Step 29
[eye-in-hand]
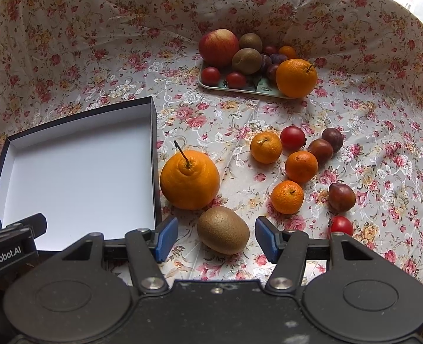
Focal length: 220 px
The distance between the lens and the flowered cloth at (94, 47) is 14.3 inches.
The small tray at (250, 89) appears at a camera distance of 14.0 inches.
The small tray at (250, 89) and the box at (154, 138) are 7.5 inches apart.
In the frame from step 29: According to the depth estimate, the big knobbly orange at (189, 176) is 8.5 inches from the camera.
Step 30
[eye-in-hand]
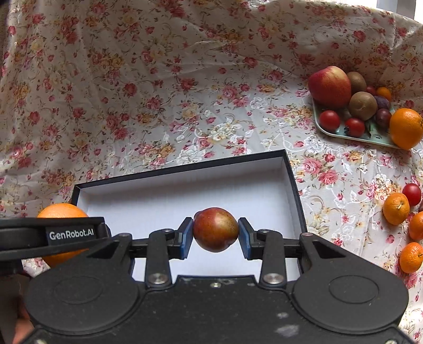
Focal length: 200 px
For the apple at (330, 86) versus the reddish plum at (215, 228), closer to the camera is the reddish plum.
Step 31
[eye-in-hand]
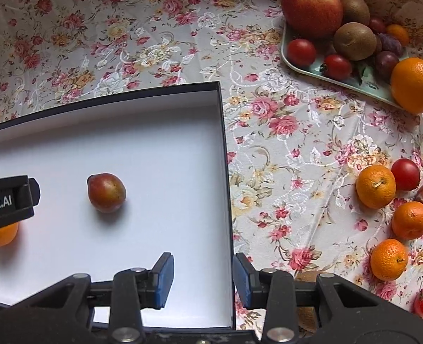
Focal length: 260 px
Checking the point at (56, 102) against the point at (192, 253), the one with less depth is the point at (192, 253).
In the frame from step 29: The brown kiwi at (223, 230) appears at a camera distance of 8.1 inches.
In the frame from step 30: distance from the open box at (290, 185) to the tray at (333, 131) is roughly 5.2 inches
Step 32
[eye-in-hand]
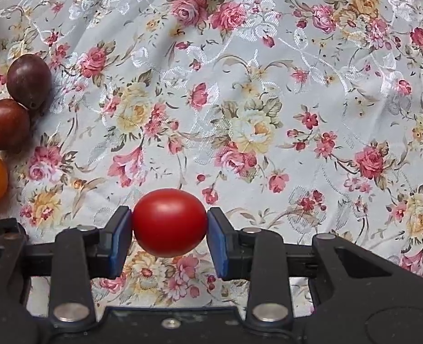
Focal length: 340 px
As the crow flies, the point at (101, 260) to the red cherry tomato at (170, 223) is 1.4 inches.
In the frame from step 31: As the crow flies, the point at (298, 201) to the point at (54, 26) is 15.3 inches.
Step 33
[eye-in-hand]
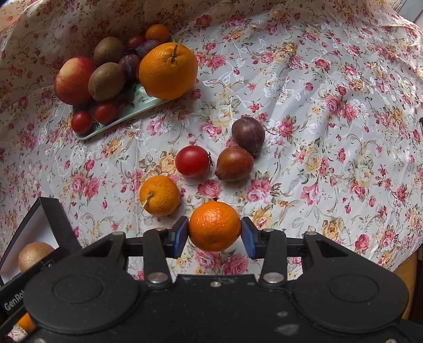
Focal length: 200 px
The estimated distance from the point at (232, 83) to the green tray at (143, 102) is 4.7 inches.
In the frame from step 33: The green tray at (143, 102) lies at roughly 9.3 inches from the camera.
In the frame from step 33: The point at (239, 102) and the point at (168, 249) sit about 7.5 inches from each other.
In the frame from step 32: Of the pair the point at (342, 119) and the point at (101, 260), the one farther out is the point at (342, 119).
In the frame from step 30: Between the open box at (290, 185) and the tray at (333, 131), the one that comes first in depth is the open box.
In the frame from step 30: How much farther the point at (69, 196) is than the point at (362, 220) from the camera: 4.6 inches.
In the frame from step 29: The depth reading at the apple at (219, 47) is 12.9 inches.
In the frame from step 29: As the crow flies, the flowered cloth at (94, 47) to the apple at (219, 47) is 10.6 inches.
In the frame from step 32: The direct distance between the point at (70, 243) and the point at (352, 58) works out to 8.9 inches.
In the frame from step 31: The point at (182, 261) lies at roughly 8.9 inches from the camera.
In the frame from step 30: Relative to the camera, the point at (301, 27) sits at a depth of 10.4 inches.
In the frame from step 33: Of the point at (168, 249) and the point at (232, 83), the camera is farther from the point at (232, 83).
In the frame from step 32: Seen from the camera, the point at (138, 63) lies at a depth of 8.6 inches.
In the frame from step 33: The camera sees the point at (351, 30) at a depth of 9.8 inches.
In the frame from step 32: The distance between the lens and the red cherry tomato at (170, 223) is 4.8 inches.
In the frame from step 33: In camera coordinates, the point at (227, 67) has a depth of 9.3 inches.
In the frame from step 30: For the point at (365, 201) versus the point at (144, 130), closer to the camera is the point at (365, 201).
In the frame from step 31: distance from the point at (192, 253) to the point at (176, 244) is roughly 0.6 inches
